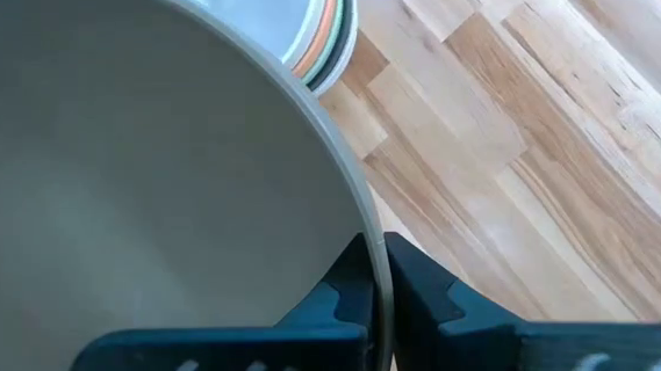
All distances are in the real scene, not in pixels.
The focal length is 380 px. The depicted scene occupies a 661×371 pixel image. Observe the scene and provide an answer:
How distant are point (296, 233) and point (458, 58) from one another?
0.276 m

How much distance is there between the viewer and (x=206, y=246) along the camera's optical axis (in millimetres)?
128

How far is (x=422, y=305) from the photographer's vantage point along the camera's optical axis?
0.066 meters

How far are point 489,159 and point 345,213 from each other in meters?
0.263

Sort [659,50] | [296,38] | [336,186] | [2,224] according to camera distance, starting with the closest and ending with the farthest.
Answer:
1. [336,186]
2. [2,224]
3. [296,38]
4. [659,50]

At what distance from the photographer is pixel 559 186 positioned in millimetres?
311

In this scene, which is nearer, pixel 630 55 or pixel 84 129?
pixel 84 129

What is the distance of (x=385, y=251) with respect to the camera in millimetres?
89

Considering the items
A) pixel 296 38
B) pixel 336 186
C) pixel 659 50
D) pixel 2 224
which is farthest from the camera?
pixel 659 50

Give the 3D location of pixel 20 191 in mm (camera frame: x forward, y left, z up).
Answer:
(130, 104, -2)

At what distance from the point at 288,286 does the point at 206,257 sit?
0.031m

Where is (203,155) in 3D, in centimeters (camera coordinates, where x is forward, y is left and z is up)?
(11.6, 3.8, 0.9)

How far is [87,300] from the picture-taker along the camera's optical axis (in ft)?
0.457

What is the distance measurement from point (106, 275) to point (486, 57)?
315mm

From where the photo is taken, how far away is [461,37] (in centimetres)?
32.4

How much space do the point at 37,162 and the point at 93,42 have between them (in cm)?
4.9

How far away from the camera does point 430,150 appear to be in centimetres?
34.2

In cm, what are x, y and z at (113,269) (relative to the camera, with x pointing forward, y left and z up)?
(13.6, 7.7, -3.0)

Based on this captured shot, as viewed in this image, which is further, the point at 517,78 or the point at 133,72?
the point at 517,78

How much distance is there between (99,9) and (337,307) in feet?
0.323

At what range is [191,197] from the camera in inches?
4.85

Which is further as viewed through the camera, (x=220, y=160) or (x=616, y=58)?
(x=616, y=58)

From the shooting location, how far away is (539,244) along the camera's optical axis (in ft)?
1.049
